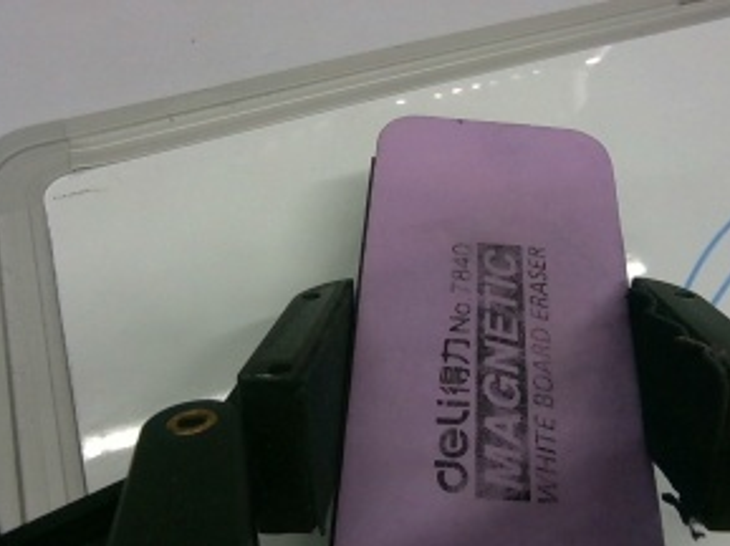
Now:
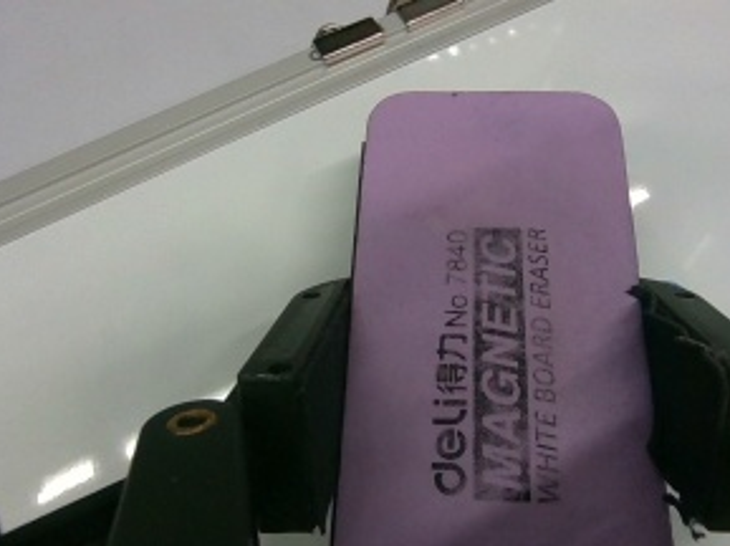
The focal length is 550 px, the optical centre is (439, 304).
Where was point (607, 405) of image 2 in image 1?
moved
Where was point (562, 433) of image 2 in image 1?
moved
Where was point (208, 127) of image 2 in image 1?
[592, 30]
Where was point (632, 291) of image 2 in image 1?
on the gripper
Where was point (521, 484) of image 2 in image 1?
moved
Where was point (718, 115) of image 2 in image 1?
out of view
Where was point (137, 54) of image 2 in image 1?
out of view
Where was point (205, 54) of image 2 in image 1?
out of view
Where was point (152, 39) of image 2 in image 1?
out of view
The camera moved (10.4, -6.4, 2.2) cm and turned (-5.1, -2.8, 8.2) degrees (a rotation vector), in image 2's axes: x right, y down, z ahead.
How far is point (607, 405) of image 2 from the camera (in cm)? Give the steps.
Match in image 1: it moved, so can't triangulate
Estimated depth: about 8.1 cm
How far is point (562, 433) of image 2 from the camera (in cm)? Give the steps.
Match in image 1: it moved, so can't triangulate
Estimated depth: about 8.0 cm
